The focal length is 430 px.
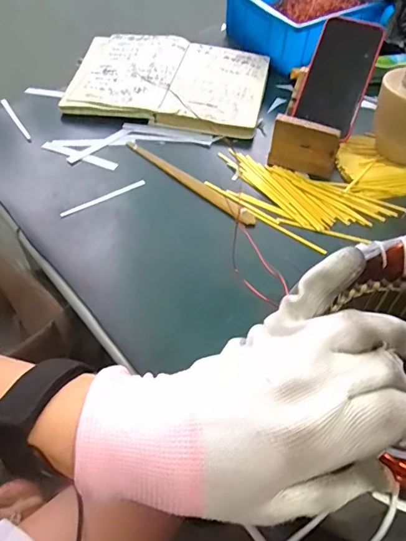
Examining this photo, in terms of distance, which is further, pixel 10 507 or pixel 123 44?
pixel 123 44

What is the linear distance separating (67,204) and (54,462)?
37.2 cm

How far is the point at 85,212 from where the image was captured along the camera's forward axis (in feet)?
1.666

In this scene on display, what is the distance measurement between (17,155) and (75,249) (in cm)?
18.1

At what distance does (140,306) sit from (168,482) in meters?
0.337

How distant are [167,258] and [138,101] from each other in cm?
25.7

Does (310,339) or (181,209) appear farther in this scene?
(181,209)

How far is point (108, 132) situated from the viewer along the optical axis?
0.597m

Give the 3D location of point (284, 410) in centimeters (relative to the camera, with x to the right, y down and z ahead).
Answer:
(3.3, 5.6, 17.3)

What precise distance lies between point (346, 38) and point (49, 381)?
567 mm

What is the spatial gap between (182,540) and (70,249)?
73.9 centimetres

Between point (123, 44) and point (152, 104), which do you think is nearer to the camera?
point (152, 104)

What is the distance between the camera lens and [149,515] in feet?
1.636

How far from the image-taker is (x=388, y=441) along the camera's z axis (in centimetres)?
17.4

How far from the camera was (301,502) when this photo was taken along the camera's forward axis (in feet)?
0.601

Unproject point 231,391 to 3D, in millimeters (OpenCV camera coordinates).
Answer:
(12, 53, 189)

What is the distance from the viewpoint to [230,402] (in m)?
0.185

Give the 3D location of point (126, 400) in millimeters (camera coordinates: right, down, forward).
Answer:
(-35, 59, 196)

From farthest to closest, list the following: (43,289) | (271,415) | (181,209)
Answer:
(43,289) → (181,209) → (271,415)

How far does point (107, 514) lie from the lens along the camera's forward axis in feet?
1.544

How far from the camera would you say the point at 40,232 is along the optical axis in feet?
1.596

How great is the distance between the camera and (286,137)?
20.91 inches

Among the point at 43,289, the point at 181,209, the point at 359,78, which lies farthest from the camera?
the point at 43,289
